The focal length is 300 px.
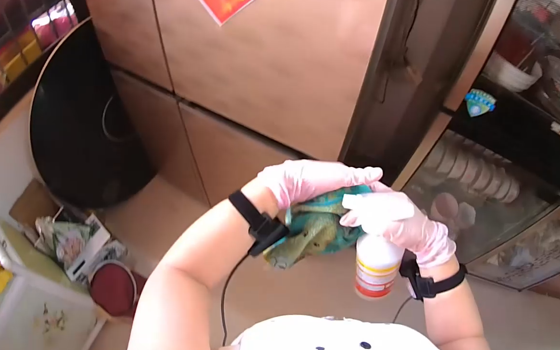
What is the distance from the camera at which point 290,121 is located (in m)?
0.66

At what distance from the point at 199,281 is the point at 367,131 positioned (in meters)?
1.22

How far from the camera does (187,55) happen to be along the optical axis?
64.4cm

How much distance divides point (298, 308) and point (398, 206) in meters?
1.23

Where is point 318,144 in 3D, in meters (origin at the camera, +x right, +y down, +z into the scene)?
(0.088, -0.068, 0.672)

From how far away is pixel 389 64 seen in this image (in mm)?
1030

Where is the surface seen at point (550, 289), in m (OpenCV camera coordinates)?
(1.675, 0.802, 1.180)

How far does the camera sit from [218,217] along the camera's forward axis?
37.1 cm

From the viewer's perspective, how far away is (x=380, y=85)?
111.2cm

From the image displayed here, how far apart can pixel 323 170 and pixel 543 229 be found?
112.3cm

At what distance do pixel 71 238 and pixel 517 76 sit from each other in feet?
4.93

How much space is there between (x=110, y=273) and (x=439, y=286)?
46.83 inches

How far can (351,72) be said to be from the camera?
51.6cm

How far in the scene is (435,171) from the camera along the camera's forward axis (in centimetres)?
90.9

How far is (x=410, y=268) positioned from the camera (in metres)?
0.43

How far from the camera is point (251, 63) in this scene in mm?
571

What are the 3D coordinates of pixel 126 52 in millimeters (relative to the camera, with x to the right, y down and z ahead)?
(-486, -368, 784)
